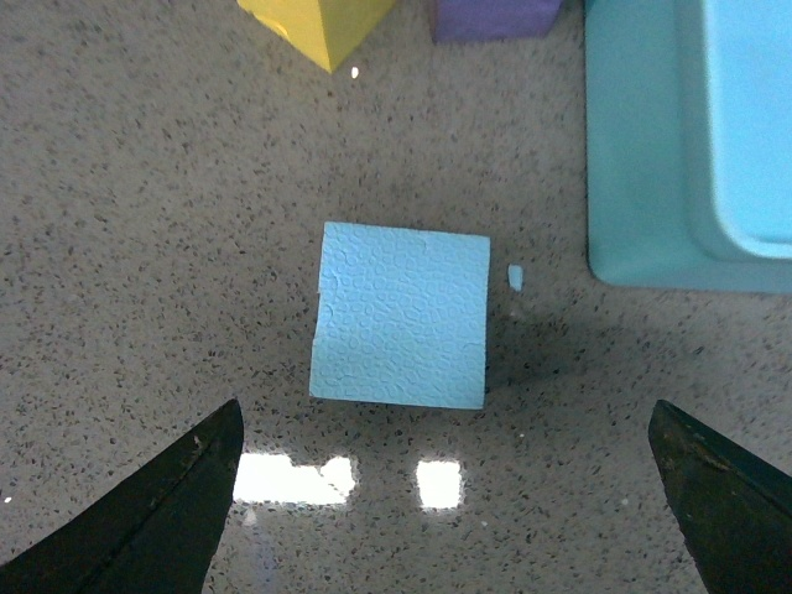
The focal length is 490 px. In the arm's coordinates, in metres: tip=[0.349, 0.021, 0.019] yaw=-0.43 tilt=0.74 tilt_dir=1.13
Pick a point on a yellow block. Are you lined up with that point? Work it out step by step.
Yellow block: at (326, 30)
Spot straight below the gripper: (416, 411)
Error right in the picture ~ -0.039 m
Error up in the picture ~ 0.157 m
Picture right, in the arm's axes = (cos(yaw), sin(yaw)) = (cos(-0.43), sin(-0.43)) = (0.909, -0.417)
Picture up, in the arm's axes = (-sin(yaw), cos(yaw)) = (0.417, 0.909)
Move = error right * picture right + error up * picture up = -0.039 * (0.909, -0.417) + 0.157 * (0.417, 0.909) = (0.030, 0.159) m
New position = tip + move = (0.349, 0.021) + (0.030, 0.159) = (0.379, 0.180) m
Length of the move = sqrt(0.030**2 + 0.159**2) = 0.162 m
Lined up (within 0.02 m)? 0.162 >= 0.02, so no
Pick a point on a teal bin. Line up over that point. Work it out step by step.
Teal bin: at (688, 77)
Spot straight below the gripper: (416, 411)
Error right in the picture ~ 0.074 m
Error up in the picture ~ 0.095 m
Picture right, in the arm's axes = (cos(yaw), sin(yaw)) = (cos(-0.43), sin(-0.43)) = (0.909, -0.417)
Picture up, in the arm's axes = (-sin(yaw), cos(yaw)) = (0.417, 0.909)
Move = error right * picture right + error up * picture up = 0.074 * (0.909, -0.417) + 0.095 * (0.417, 0.909) = (0.107, 0.055) m
New position = tip + move = (0.349, 0.021) + (0.107, 0.055) = (0.456, 0.076) m
Length of the move = sqrt(0.107**2 + 0.055**2) = 0.120 m
Lined up to begin with (within 0.02 m)? 0.120 >= 0.02, so no
